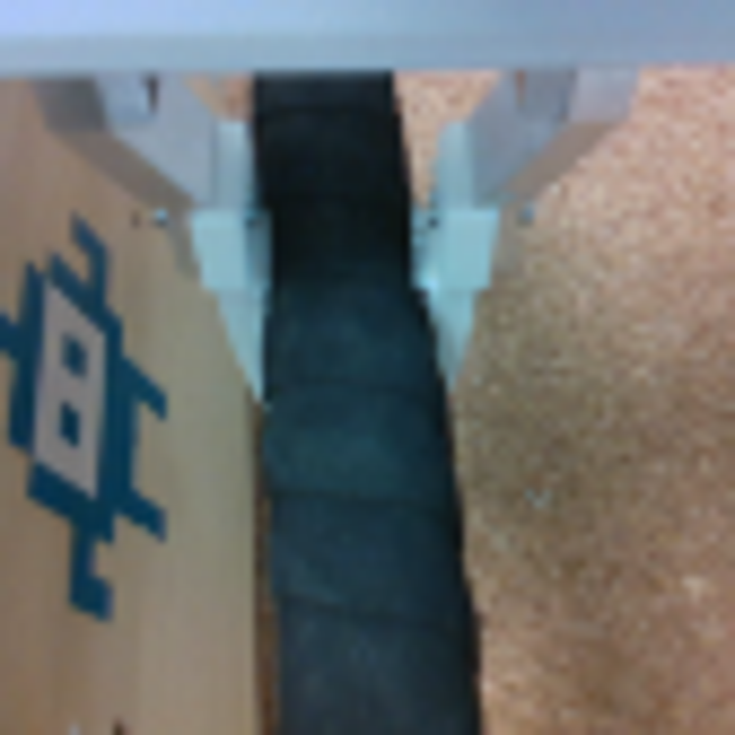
[request] How far away from the viewer does the point at (555, 336) sit?
[reply] about 30.1 cm
[request] Answer this for the image: the point at (546, 258) closer to the camera than the point at (695, 695)? (Y/N)
[reply] N
[request] Which is at less depth: the point at (564, 599) or the point at (476, 328)?
[reply] the point at (564, 599)
[request] Say the depth of the point at (494, 485).
[reply] about 28.5 cm
[request] Tell me the distance from the viewpoint to the point at (546, 520).
[reply] about 27.6 cm
[request] What's the as-the-crow-flies distance from the point at (564, 599) to the point at (546, 258)?
[reply] about 11.6 cm
